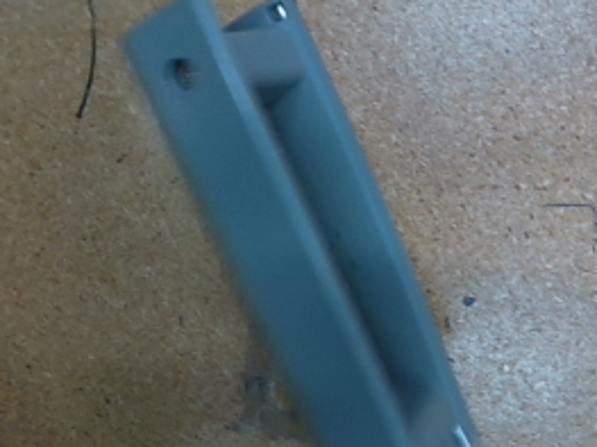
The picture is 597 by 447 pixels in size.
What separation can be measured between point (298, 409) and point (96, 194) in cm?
10.8

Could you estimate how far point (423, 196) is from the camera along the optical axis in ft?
0.774

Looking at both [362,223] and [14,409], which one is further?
[14,409]

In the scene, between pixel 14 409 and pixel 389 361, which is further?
pixel 14 409

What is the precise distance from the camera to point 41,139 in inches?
10.05

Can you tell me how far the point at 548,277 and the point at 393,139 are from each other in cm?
6.9

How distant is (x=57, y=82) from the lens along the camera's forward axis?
0.826 ft

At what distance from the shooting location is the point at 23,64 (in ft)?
0.830

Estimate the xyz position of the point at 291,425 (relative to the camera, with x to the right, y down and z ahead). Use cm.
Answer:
(-0.2, 7.4, 25.3)

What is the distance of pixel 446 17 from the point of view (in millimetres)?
229

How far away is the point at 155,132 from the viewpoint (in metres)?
0.248

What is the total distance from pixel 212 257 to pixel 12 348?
0.088m

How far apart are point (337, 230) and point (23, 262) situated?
12.5 centimetres

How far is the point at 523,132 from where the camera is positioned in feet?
0.749

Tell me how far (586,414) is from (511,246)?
0.062 m

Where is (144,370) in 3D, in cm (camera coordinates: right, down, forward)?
(-5.8, 5.5, 26.0)

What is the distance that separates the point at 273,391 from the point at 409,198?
0.281 feet

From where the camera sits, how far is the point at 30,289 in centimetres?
26.4

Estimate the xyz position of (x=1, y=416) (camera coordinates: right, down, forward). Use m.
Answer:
(-0.116, 0.075, 0.272)

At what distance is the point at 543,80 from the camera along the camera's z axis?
0.225m
